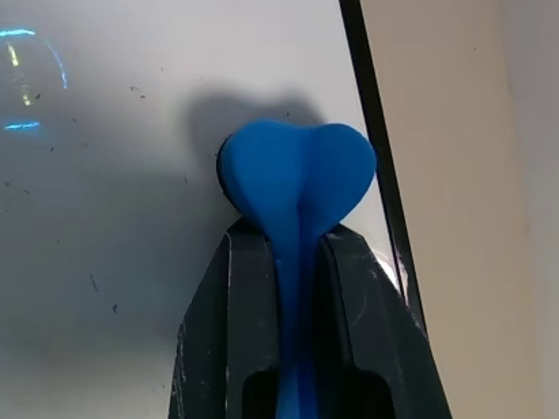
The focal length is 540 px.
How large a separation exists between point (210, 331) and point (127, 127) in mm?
55

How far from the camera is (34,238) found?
117 millimetres

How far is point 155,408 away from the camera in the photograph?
0.131 meters

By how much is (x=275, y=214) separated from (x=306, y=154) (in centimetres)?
1.6

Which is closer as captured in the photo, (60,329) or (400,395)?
(400,395)

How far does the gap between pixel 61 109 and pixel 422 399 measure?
0.092 metres

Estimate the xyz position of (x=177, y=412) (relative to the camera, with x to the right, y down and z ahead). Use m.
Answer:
(-0.014, 0.029, 0.075)

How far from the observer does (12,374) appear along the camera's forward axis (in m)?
0.121

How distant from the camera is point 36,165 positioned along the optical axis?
0.115 metres

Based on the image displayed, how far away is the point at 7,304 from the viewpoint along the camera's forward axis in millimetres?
118

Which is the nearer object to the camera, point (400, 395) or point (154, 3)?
point (400, 395)

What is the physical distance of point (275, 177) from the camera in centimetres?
11.5

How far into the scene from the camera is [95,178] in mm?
119

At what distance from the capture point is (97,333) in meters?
0.124

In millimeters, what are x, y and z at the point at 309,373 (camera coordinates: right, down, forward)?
(6, 32, 107)

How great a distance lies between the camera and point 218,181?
127mm

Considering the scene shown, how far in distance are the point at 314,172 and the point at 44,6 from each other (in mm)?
68

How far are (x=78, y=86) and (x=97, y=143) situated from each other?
0.043 feet

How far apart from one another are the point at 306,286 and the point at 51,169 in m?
0.062

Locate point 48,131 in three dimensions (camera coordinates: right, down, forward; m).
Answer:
(-0.051, -0.017, 0.114)
